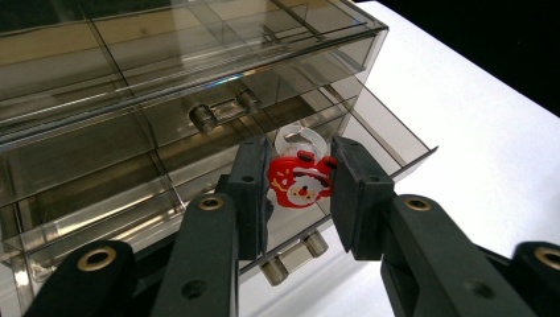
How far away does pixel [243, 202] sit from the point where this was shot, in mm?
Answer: 77 mm, roughly.
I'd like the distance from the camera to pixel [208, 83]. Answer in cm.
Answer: Estimated at 12.9 cm.
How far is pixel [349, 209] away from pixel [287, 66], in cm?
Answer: Straight line: 9.6 cm.
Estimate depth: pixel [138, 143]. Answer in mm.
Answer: Depth: 130 mm.
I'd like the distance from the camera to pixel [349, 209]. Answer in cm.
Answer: About 8.0 cm from the camera.
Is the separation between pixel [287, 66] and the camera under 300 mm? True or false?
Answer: True
